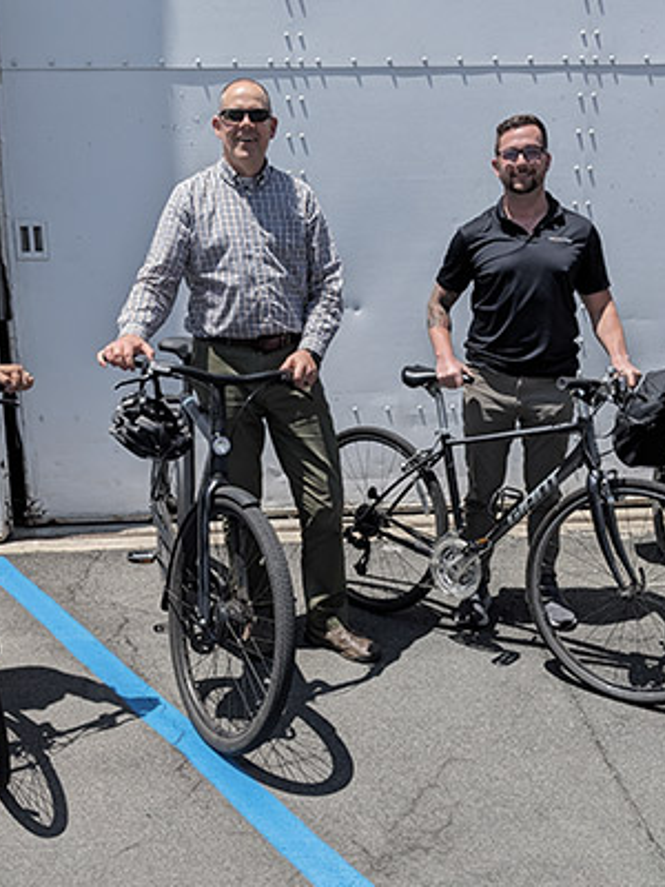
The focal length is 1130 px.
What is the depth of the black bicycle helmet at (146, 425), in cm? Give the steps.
Opposite edges: (109, 431), (193, 431)
Physical size: about 28.1 cm
Apparent size = 193 - 109 = 84 px
Depth = focal length * physical size / apparent size = 1130 * 28.1 / 84 = 378.0 cm
